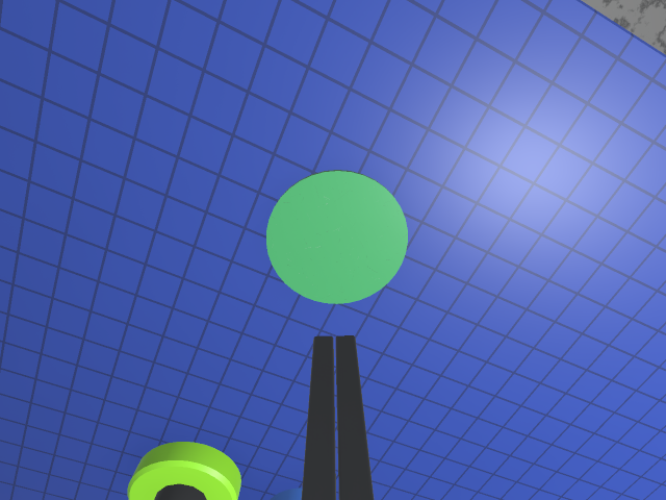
Q1. Find the distance between the coaster at (336, 236) and the camera. I need it in meters. Roughly is fine. Use a full sentence.
A1. The coaster at (336, 236) is at a depth of 0.23 metres.

Q2. How far is the point at (606, 423) from where the picture was taken in meters? Roughly is fine. Use a full sentence.
A2. From where the picture was taken, the point at (606, 423) is about 0.31 metres away.

Q3. For this image, determine the depth of the point at (658, 88). I need it in meters. Roughly is fine. Use a full sentence.
A3. The point at (658, 88) is at a depth of 0.21 metres.

Q4. Please report the distance between the lens and the point at (316, 102). I need it in meters. Roughly is fine. Use a full sentence.
A4. Looking through the camera, the point at (316, 102) is about 0.21 metres away.

Q5. how far away is the point at (631, 44) from the camera in this shot
I need it in meters. Roughly is fine. Use a full sentence.
A5. The point at (631, 44) appears at a camera distance of 0.20 metres.

